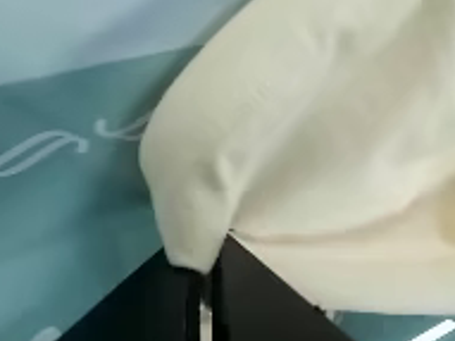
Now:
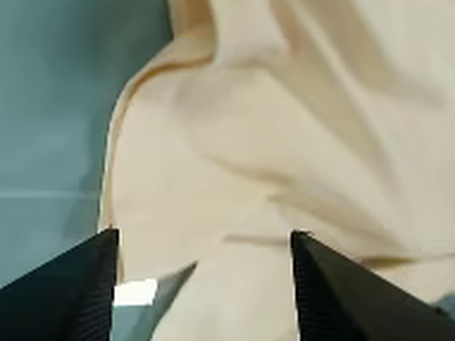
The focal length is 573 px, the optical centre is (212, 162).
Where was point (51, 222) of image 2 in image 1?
out of view
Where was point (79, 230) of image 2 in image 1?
out of view
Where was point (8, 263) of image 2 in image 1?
out of view
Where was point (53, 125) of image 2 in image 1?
out of view
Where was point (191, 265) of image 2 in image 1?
out of view
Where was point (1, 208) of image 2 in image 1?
out of view
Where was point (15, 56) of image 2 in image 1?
out of view
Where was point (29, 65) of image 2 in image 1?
out of view
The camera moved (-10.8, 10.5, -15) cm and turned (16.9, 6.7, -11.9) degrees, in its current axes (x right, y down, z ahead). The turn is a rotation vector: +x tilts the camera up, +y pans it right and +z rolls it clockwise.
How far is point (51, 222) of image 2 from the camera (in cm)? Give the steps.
Same point in image 1: out of view, so can't triangulate
Depth ≈ 23.9 cm
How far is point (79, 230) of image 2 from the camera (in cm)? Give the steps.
Same point in image 1: out of view, so can't triangulate
Depth ≈ 24.8 cm
